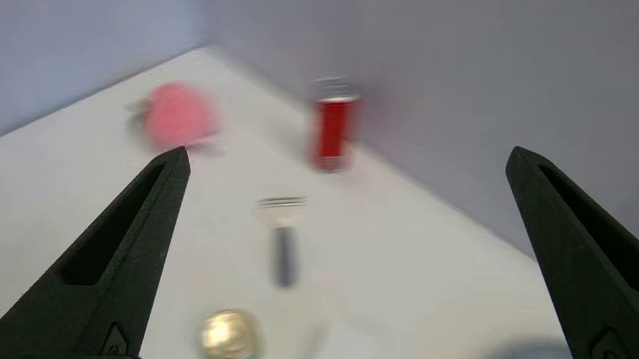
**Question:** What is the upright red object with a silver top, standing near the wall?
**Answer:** It looks like a red drink can.

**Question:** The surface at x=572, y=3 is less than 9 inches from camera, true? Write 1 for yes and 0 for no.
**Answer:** 0

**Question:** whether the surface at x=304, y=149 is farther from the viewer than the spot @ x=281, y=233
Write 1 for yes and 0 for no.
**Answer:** 1

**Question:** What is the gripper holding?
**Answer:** The gripper isn't holding anything.

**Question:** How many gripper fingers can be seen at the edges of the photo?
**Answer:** There are two gripper fingers.

